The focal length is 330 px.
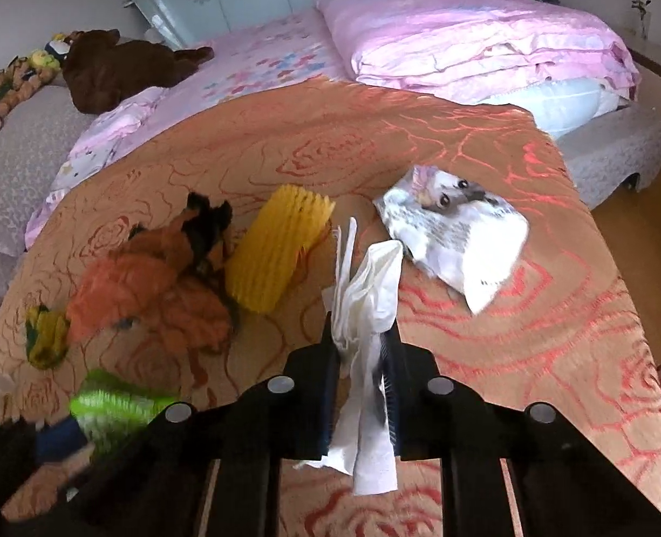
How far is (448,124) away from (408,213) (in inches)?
5.68

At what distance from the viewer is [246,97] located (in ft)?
1.404

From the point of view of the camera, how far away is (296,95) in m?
0.384

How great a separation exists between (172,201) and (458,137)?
0.832ft

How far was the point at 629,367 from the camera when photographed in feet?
0.345

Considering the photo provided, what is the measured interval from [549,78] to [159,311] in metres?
0.876

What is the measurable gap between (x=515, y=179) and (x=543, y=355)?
0.411 ft

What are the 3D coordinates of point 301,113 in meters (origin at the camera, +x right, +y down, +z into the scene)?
(-0.036, -0.174, 0.345)

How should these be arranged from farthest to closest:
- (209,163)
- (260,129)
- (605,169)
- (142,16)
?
1. (142,16)
2. (605,169)
3. (260,129)
4. (209,163)

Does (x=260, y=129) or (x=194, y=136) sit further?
(x=194, y=136)

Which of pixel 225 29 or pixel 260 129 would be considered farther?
pixel 225 29

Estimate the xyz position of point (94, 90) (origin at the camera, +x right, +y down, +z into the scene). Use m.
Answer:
(-1.083, -0.752, 1.042)

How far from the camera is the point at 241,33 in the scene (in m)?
1.754

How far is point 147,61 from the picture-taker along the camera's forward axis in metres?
1.160

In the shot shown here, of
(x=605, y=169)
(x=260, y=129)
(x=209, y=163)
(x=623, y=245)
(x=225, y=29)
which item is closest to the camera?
(x=209, y=163)

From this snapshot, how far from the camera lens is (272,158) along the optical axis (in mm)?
276

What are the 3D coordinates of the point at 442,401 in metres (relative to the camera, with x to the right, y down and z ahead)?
(0.026, 0.033, 0.073)

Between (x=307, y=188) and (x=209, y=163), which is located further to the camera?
(x=209, y=163)

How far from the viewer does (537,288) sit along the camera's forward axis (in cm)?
14.7

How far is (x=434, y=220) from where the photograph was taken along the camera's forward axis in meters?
0.154

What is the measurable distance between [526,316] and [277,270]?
0.130 meters

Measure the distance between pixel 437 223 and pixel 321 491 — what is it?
0.441 ft

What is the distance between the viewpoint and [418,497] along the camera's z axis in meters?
0.108
